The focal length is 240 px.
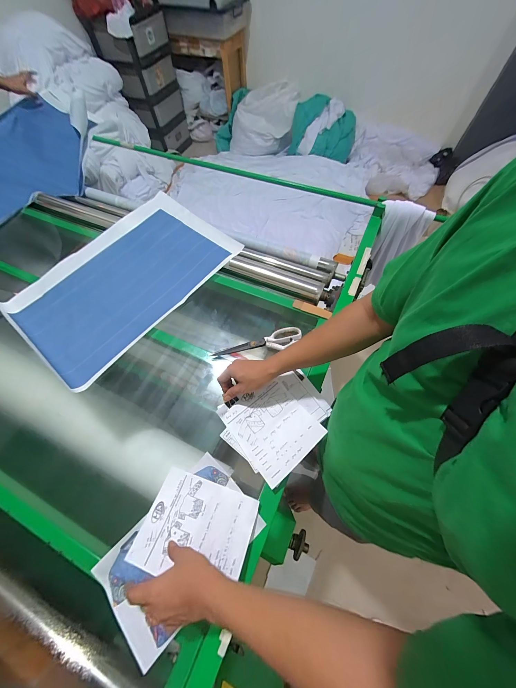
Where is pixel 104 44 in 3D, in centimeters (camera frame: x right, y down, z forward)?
(-87.8, -171.1, 137.5)

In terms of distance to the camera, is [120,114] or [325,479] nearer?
[325,479]

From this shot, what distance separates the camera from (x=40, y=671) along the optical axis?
0.530 meters

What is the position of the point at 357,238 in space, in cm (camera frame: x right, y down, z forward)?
(77.5, -82.0, 187.7)

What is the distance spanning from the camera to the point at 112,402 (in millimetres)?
973

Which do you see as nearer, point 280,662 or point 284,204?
point 280,662

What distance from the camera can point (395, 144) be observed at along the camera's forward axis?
2.101 meters

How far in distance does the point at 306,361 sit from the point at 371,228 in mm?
671

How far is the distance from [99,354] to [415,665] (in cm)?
76.8

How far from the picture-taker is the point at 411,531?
31.2 centimetres

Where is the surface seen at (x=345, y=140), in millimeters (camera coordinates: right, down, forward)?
(774, -1797, 2127)

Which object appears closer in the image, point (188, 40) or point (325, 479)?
point (325, 479)

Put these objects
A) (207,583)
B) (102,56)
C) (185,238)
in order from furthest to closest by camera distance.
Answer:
1. (102,56)
2. (185,238)
3. (207,583)

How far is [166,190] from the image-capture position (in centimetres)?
199.5

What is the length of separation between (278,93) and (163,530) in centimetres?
278.3

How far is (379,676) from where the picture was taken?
22.8 centimetres

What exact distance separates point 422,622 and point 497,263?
1.445m

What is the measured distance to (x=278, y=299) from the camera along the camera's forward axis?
0.716m

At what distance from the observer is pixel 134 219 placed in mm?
845

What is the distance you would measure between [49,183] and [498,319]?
1568mm

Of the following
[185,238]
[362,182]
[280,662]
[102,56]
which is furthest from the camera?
[362,182]

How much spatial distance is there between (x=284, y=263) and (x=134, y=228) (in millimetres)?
546

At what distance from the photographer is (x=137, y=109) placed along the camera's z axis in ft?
5.651
